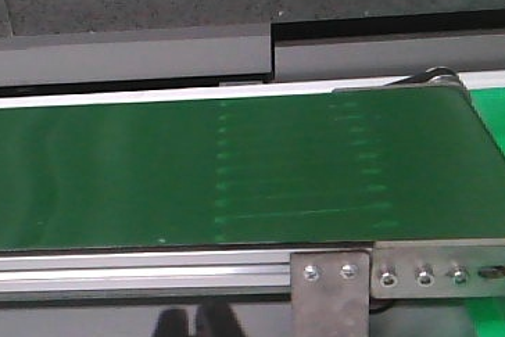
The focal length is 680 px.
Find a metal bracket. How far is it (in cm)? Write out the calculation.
Position in the image: (329, 280)
Opposite edges: (293, 309), (368, 309)
Span in the image = 368 - 293 = 75 px
True span ≈ 3.2 cm
Distance from the camera = focal length · true span / span in the image = 680 · 3.2 / 75 = 29.0 cm
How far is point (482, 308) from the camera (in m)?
0.29
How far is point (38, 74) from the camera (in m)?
0.60
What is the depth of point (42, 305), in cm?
38.3
